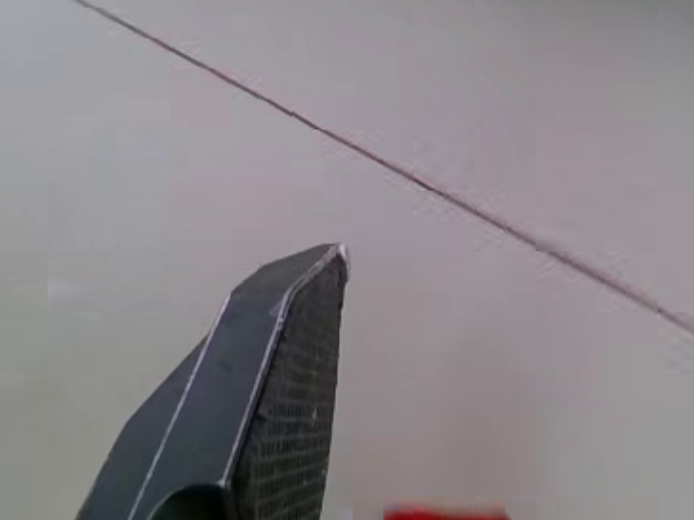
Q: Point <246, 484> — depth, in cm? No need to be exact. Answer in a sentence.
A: From the viewpoint of this photo, point <246, 484> is 6 cm away.
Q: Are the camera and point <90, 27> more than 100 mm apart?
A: Yes
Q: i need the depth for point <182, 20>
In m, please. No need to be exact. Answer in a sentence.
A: The camera is separated from point <182, 20> by 0.31 m.
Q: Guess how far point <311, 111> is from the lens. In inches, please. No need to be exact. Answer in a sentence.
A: The depth of point <311, 111> is 11 in.
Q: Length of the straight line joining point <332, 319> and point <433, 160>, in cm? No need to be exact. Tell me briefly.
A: Straight-line distance, point <332, 319> to point <433, 160>: 18 cm.
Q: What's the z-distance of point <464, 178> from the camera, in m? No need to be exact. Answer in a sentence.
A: Point <464, 178> sits 0.26 m from the camera.
